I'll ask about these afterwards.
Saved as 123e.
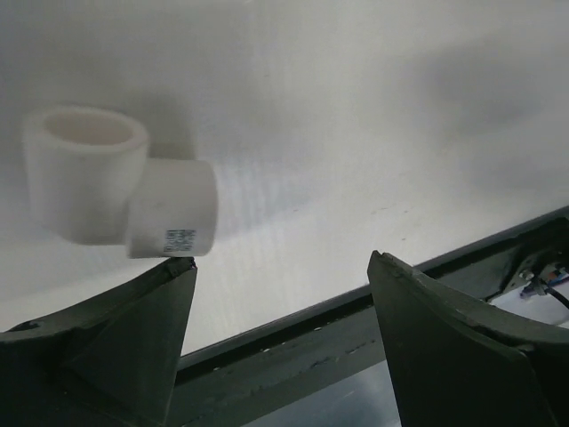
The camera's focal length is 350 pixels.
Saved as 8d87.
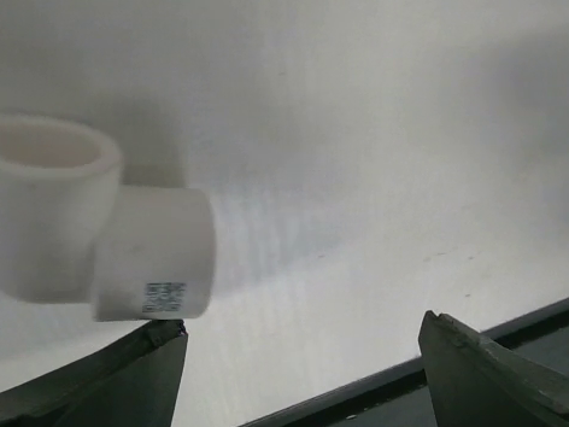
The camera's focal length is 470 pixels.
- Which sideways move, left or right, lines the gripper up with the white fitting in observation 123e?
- Left
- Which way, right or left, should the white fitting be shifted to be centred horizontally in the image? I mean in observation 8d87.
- Right
